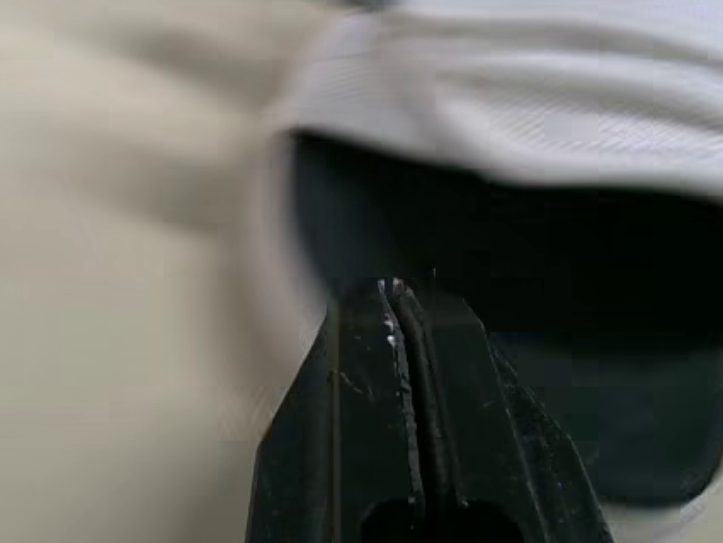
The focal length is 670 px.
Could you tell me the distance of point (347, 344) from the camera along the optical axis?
0.233 feet

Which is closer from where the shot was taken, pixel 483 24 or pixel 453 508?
pixel 453 508

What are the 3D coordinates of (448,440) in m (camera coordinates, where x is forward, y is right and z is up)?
(0.059, 0.007, -0.015)

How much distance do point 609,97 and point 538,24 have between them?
0.015 metres

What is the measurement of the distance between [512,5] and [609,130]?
0.076 feet

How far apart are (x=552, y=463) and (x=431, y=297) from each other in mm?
27

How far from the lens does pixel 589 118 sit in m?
0.099

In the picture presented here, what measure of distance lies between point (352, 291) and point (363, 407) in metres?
0.025

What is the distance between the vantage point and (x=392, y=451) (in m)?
0.061

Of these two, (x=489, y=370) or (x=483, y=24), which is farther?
(x=483, y=24)

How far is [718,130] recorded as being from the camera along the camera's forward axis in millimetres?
98

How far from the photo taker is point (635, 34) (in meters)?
0.097

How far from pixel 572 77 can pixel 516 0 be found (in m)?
0.014

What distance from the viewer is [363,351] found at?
0.229 ft

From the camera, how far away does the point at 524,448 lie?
0.202 feet

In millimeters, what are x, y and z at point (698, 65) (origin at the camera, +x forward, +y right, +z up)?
(101, 50, 31)

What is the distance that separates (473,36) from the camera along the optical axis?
99 mm

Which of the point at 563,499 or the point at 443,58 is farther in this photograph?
the point at 443,58

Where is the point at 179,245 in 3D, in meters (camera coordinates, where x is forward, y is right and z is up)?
(0.128, -0.035, 0.005)

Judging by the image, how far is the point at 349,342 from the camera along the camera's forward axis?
0.071 metres
